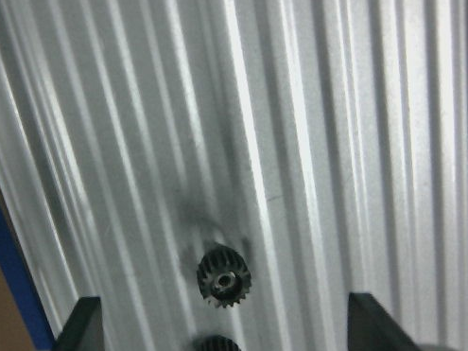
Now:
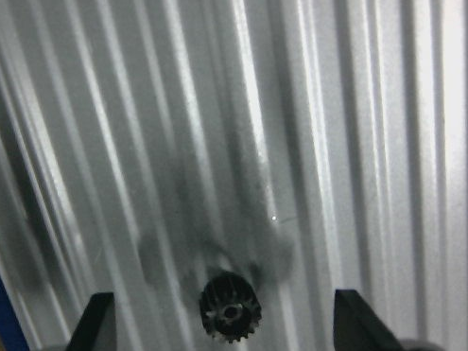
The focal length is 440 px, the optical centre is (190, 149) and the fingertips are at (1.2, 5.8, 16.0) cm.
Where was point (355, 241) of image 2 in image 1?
[334, 217]
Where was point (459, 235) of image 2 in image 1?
[425, 211]
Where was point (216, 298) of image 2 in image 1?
[211, 267]
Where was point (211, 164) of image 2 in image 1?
[206, 148]
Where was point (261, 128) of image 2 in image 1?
[250, 116]
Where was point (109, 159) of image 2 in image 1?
[117, 144]
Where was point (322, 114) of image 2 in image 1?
[303, 103]
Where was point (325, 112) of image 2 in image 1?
[306, 102]
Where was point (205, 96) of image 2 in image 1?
[201, 88]
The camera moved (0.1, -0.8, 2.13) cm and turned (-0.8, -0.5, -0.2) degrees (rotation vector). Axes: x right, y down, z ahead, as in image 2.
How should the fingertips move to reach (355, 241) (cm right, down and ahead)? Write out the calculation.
Same point in image 1: (334, 217)
Lens distortion: small
With the camera's turn undone = (334, 217) rotated by (0.8, 0.5, 0.2) degrees = (338, 211)
Parallax in y = 211 − 241 = -30 px
Pixels from centre = 211 − 149 = 62 px
Depth = (focal length × move down − pixels from centre × move ahead) / parallax = (440 × (-0.8) − 62 × 2.13) / (-30) = (-352 − 132.06) / (-30) = -484.06 / (-30) = 16.1 cm
Right of the camera = (x − centre x) × depth / focal length = (355 − 190) × 16.1 / 440 = 6.0 cm
Down from the camera = (y − centre y) × depth / focal length = (241 − 149) × 16.1 / 440 = 3.4 cm
From the fingertips = (right, down, depth) − fingertips = (6.0, 3.4, 16.1) − (1.2, 5.8, 16.0) = (4.8, -2.4, 0.1) cm
Is that point where the fingertips would close? no
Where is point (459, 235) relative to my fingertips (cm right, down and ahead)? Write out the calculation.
Same point in image 1: (425, 211)
Lens distortion: small
With the camera's turn undone = (425, 211) rotated by (0.8, 0.5, 0.2) degrees = (429, 206)
Parallax in x = 429 − 459 = -30 px
Pixels from centre = 429 − 190 = 239 px
Depth = (focal length × move right − pixels from centre × move ahead) / parallax = (440 × 0.1 − 239 × 2.13) / (-30) = (44 − 509.07) / (-30) = -465.07 / (-30) = 15.5 cm
Right of the camera = (x − centre x) × depth / focal length = (459 − 190) × 15.5 / 440 = 9.5 cm
Down from the camera = (y − centre y) × depth / focal length = (235 − 149) × 15.5 / 440 = 3.0 cm
From the fingertips = (right, down, depth) − fingertips = (9.5, 3.0, 15.5) − (1.2, 5.8, 16.0) = (8.3, -2.8, -0.5) cm
Is that point where the fingertips would close? no
